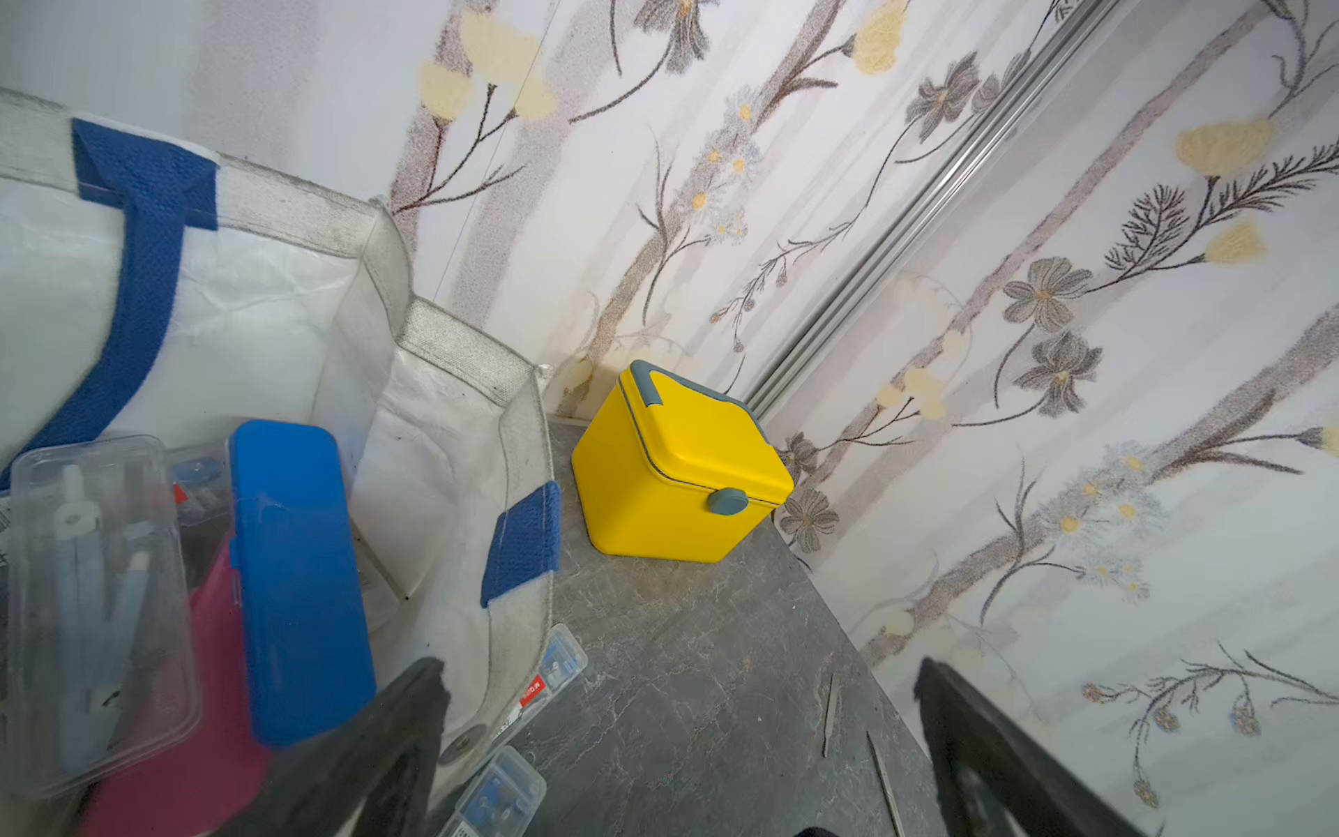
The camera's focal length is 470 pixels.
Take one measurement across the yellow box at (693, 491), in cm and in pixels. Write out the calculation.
Real size ≈ 22.2 cm
Endpoints: (589, 426), (752, 528)
Size in the image = √((752 - 589)² + (528 - 426)²) = 192 px
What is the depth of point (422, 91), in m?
0.360
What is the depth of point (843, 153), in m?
0.622
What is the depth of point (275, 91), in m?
0.319
